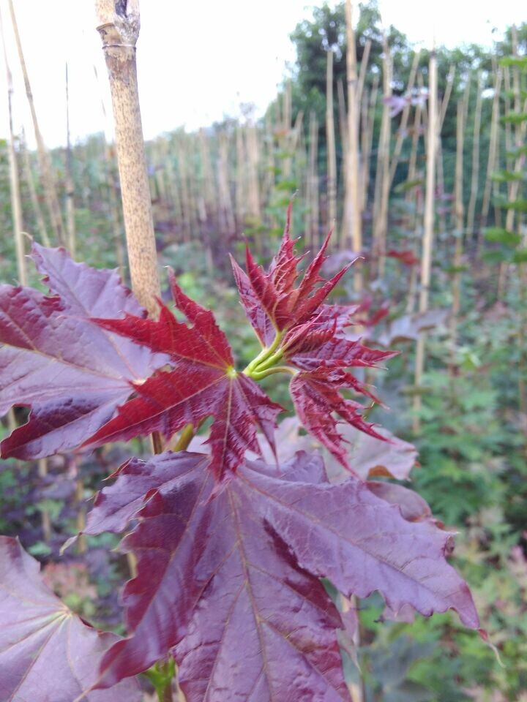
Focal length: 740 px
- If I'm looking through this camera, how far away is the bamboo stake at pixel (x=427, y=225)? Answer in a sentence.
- I'd estimate 83.1 in.
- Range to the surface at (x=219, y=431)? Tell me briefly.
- Close to 27.8 in.
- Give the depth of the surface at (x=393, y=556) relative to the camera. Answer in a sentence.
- The surface at (x=393, y=556) sits about 29.4 in away.
